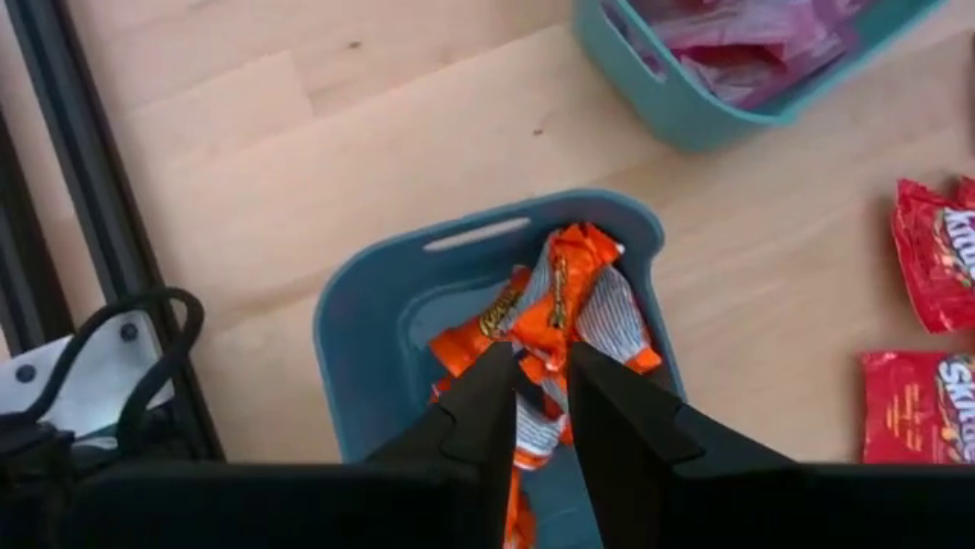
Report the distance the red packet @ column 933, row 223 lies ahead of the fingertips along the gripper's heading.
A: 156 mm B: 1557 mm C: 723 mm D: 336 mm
A

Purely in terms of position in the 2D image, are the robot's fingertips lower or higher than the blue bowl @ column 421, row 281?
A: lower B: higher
A

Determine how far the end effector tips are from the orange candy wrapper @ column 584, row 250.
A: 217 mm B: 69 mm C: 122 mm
C

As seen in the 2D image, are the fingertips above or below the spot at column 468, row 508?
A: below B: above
B

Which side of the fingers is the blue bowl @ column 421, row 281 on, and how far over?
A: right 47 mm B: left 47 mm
B

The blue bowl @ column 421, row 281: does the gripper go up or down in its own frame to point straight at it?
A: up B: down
B

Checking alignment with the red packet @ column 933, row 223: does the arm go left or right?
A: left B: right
B

